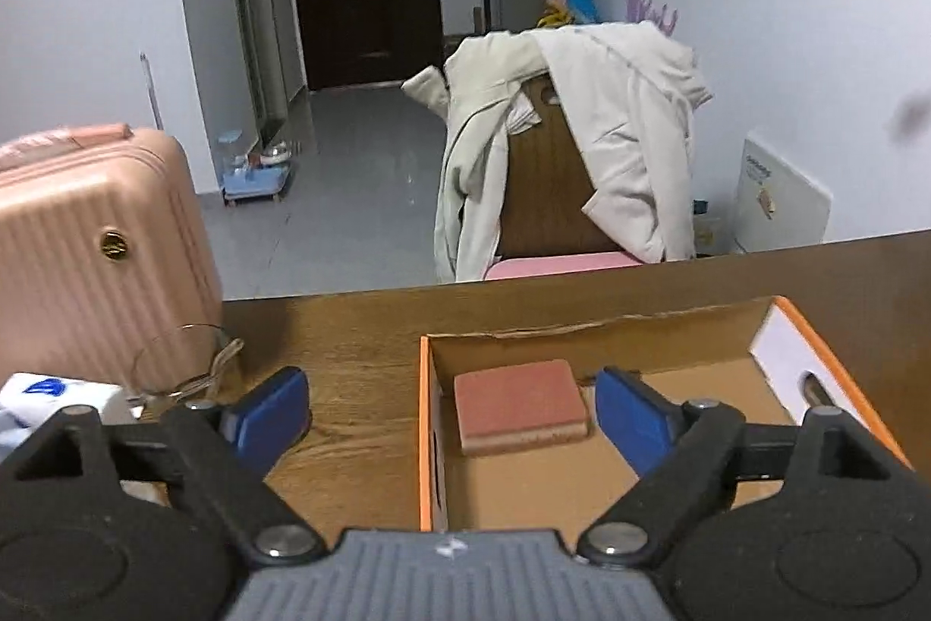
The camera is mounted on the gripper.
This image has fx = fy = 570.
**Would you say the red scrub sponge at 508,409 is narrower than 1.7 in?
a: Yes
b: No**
b

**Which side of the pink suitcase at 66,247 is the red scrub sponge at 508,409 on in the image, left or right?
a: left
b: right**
b

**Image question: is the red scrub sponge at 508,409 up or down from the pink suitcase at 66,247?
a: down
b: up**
a

